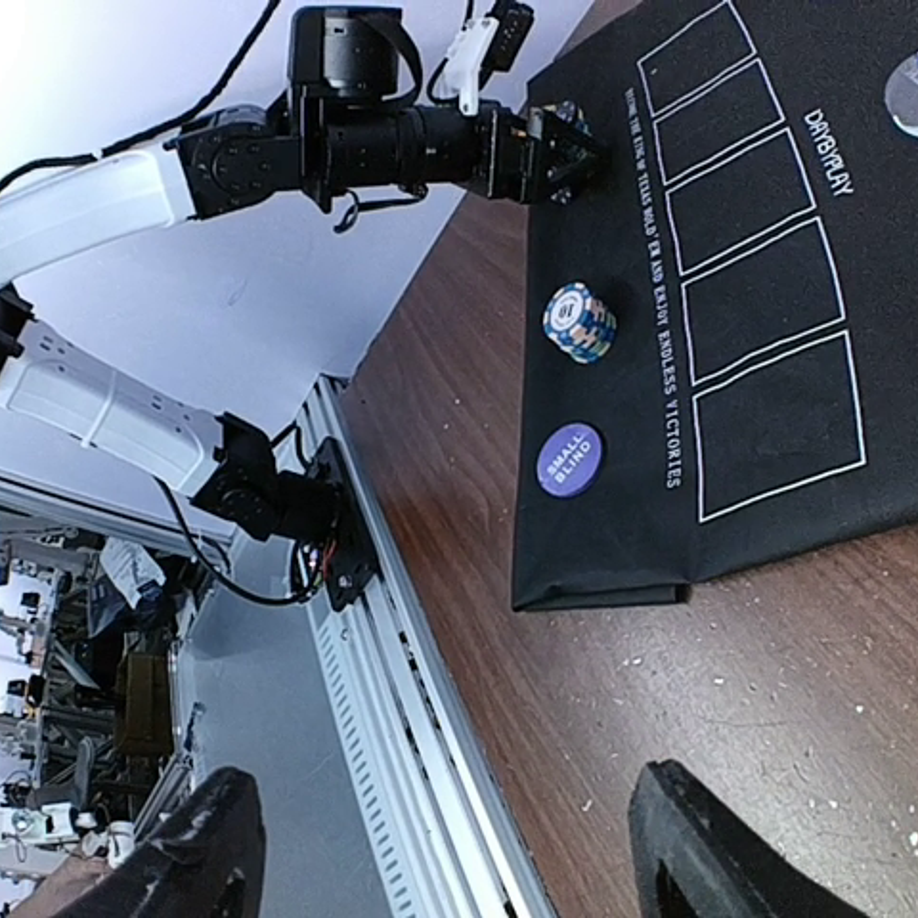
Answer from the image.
> Is the purple round disc less than 10 centimeters from the gripper's fingertips? (yes/no)
No
